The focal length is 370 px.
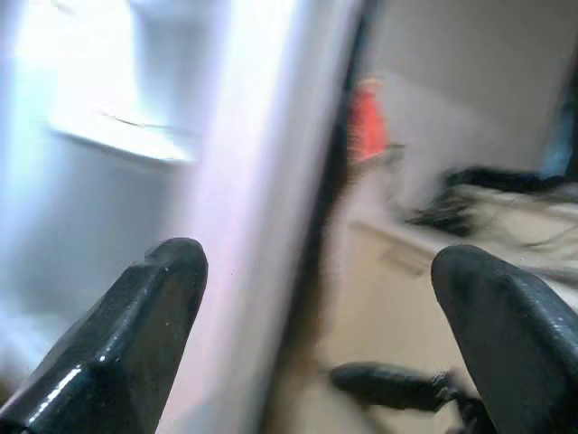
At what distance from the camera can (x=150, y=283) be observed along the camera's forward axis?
0.069m

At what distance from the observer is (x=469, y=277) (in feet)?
0.284

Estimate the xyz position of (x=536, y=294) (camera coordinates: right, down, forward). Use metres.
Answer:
(0.047, 0.014, 0.070)

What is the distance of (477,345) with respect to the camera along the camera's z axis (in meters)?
0.083

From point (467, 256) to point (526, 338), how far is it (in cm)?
2.8

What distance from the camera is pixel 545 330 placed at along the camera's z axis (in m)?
0.063

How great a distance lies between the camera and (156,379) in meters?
0.075

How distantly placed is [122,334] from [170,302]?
0.013 metres

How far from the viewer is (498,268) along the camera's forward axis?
7.9cm

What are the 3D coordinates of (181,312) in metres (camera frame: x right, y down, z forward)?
(-0.024, 0.020, 0.080)

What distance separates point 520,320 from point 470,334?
0.021 meters

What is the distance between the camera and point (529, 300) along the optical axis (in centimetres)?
6.8

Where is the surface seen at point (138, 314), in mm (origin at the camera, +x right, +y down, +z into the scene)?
(-28, 17, 67)

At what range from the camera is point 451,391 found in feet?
0.632

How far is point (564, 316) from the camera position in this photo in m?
0.064

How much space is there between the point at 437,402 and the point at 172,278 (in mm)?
181
